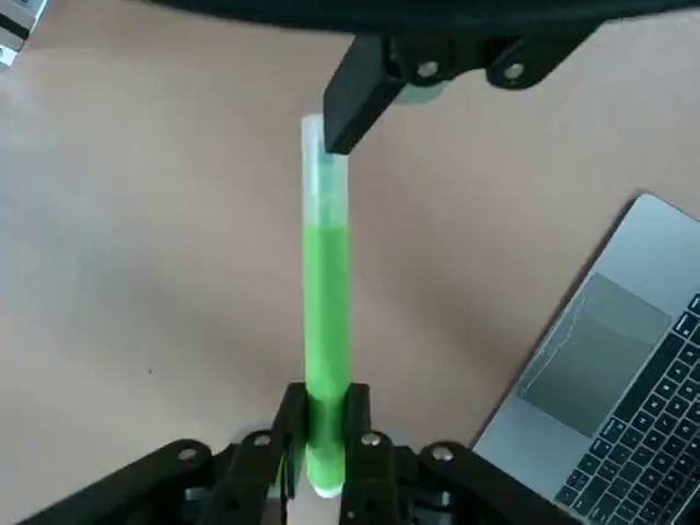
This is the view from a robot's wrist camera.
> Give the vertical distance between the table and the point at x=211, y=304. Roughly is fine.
About 0 mm.
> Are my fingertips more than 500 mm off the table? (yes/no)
No.
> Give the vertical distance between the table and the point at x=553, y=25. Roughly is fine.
About 349 mm.
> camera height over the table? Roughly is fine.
About 401 mm.
